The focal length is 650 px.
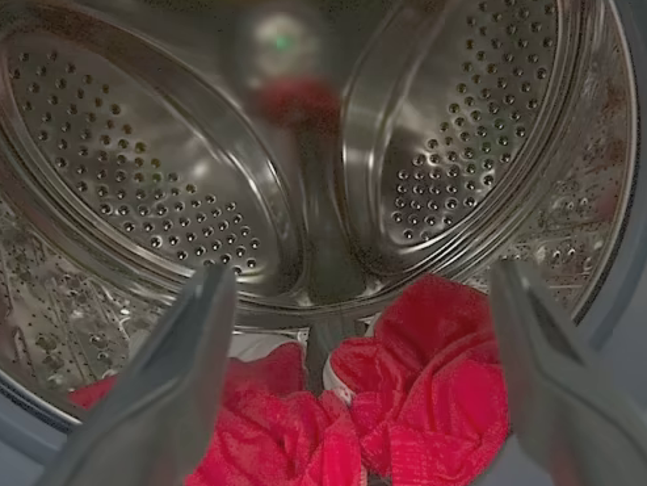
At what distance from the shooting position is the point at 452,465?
29.0cm

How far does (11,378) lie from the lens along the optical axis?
30.0 cm

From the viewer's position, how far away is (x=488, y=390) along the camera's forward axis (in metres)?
0.308

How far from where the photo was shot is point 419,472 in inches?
11.53

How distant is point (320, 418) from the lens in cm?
33.1
